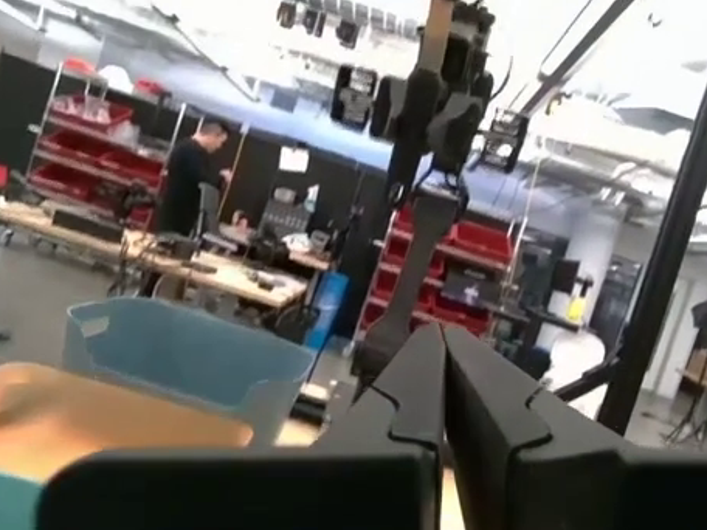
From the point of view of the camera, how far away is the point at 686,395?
5115mm

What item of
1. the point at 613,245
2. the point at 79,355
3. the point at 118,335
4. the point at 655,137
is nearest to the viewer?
the point at 79,355

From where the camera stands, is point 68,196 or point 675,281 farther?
point 68,196

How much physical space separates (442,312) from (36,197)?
11.170 ft

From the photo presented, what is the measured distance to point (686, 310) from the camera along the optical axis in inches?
202.46

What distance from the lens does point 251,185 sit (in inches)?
212.67

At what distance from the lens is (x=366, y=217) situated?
520.2 centimetres

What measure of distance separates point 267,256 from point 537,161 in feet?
10.259

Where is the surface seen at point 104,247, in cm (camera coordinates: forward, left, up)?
(215.1, 101.7, 7.4)

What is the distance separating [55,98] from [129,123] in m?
0.724

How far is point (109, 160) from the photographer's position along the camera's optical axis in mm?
5106

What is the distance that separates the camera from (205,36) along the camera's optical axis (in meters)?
5.490

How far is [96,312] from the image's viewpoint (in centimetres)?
65.3

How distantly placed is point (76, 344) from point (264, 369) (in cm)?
23.9

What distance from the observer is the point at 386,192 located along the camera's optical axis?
0.429 metres

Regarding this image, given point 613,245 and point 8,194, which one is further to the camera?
point 613,245

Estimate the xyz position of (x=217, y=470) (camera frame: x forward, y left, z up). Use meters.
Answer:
(0.037, 0.010, -0.015)

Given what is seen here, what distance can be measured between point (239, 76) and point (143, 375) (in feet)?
17.881

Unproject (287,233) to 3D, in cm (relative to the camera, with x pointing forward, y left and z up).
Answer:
(528.1, 66.7, 32.9)

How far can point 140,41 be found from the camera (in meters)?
5.633

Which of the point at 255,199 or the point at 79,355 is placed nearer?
the point at 79,355

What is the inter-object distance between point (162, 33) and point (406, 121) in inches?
240.48

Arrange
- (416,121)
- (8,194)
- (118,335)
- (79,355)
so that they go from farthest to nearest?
(8,194), (118,335), (79,355), (416,121)
